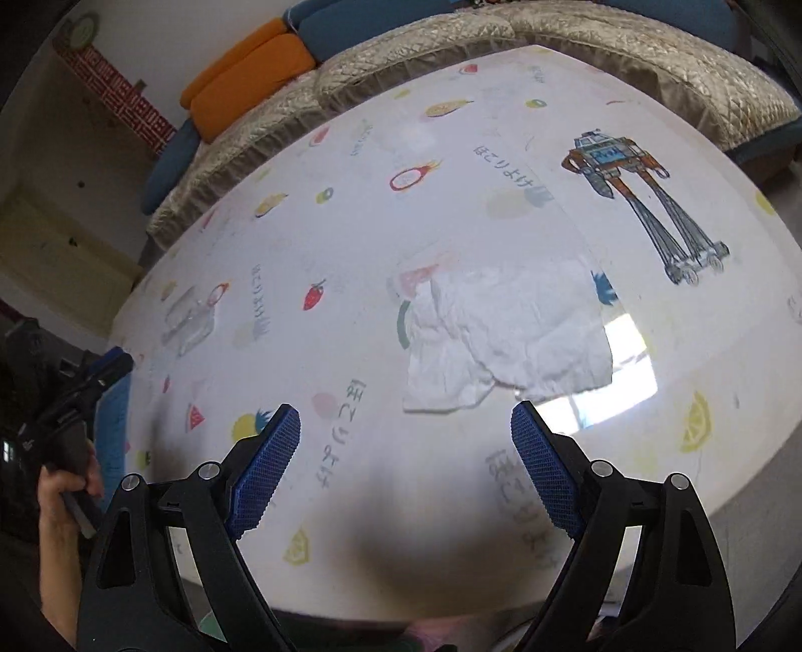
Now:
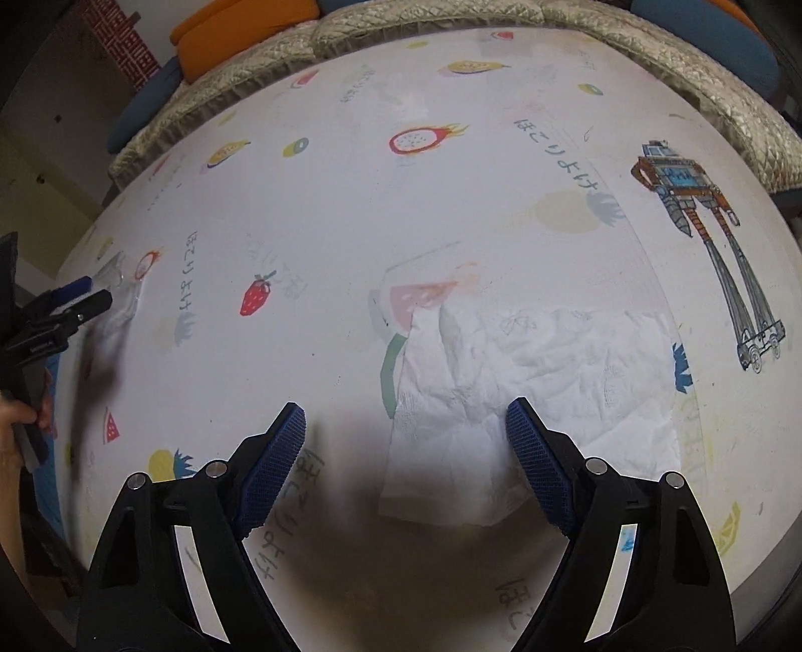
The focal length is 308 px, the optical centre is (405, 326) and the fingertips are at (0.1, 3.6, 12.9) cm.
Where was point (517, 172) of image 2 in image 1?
[474, 187]
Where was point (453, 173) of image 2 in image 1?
[433, 197]
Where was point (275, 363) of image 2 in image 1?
[330, 334]
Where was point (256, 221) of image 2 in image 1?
[306, 250]
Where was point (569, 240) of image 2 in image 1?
[510, 223]
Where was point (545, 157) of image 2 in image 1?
[494, 171]
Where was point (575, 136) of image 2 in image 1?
[518, 148]
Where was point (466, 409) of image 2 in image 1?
[447, 330]
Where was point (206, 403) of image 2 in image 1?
[282, 372]
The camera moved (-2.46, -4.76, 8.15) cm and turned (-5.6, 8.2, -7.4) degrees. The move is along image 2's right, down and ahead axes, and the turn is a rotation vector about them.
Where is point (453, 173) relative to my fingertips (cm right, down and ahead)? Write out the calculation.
Match in image 1: (433, 197)
Lens distortion: significant, but it mostly cancels in the depth
With the camera's turn undone = (433, 197) rotated by (5.6, -8.2, 7.4) degrees = (408, 163)
Parallax in x = 408 - 453 = -45 px
Pixels from centre = 408 - 405 = 3 px
Depth = (focal length * move right - pixels from centre * move ahead) / parallax = (308 * (-2.46) - 3 * 8.15) / (-45) = (-757.68 - 24.45) / (-45) = -782.13 / (-45) = 17.4 cm
Right of the camera ~ 3.0 cm
Down from the camera ~ -9.6 cm
Offset = (right, down, depth) - fingertips = (3.0, -9.6, 17.4) - (0.1, 3.6, 12.9) = (2.9, -13.2, 4.5) cm
Would the fingertips close on that exact spot? no
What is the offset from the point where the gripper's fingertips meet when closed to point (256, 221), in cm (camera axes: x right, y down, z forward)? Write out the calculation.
Match in image 1: (306, 250)
Lens distortion: too large to triangulate
Depth by eye ~ 19.3 cm
Right of the camera ~ -10.7 cm
Down from the camera ~ -7.5 cm
Offset = (right, down, depth) - fingertips = (-10.7, -7.5, 19.3) - (0.1, 3.6, 12.9) = (-10.8, -11.1, 6.4) cm
Would the fingertips close on that exact spot? no
